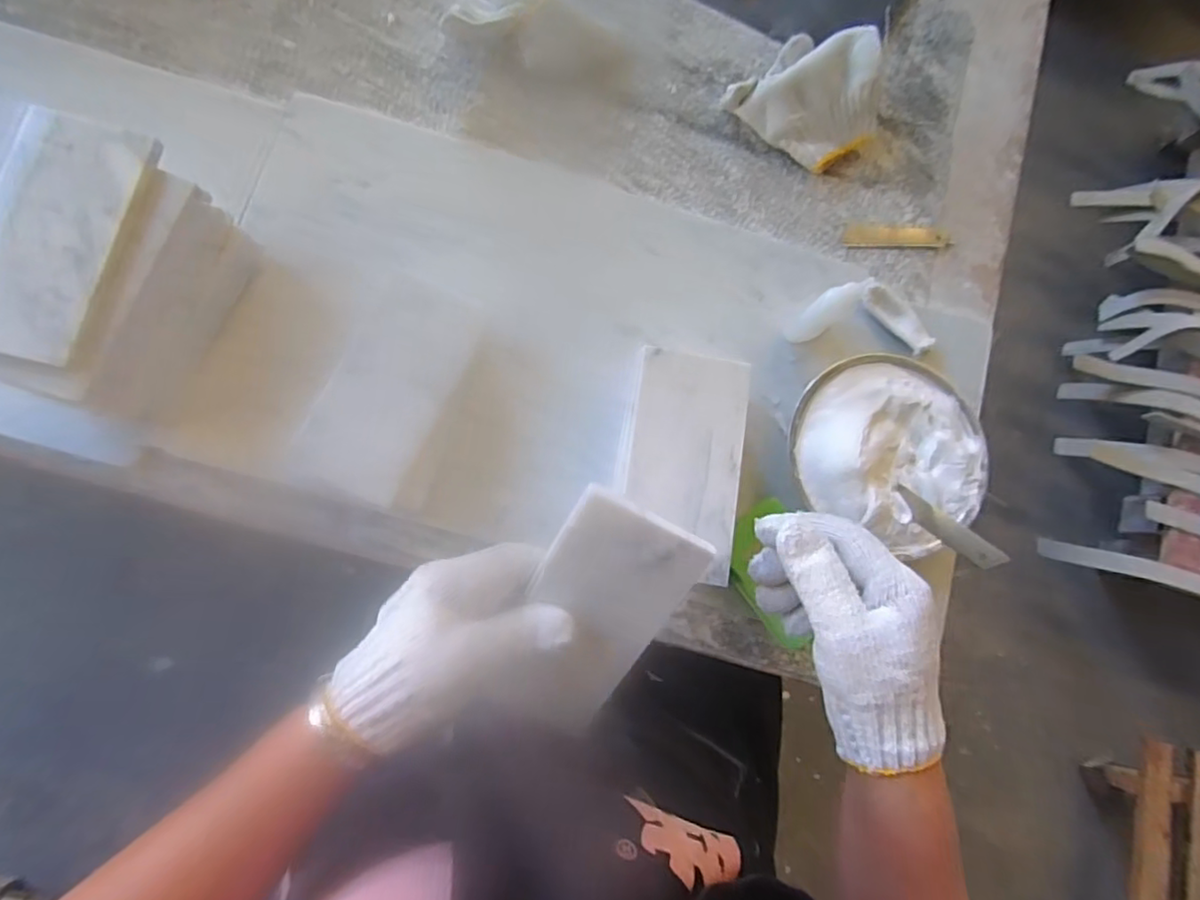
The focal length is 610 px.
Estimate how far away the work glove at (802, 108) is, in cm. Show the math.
Endpoints: (720, 100), (878, 99)
True size ≈ 13.4 cm
Size in the image = √((878 − 720)² + (100 − 99)²) = 158 px
Distance = focal length × true size ÷ size in the image = 610 × 13.4 ÷ 158 = 51.7 cm
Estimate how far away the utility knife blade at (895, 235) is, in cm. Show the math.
Endpoints: (841, 236), (948, 237)
True size ≈ 9.4 cm
Size in the image = √((948 − 841)² + (237 − 236)²) = 107 px
Distance = focal length × true size ÷ size in the image = 610 × 9.4 ÷ 107 = 53.6 cm
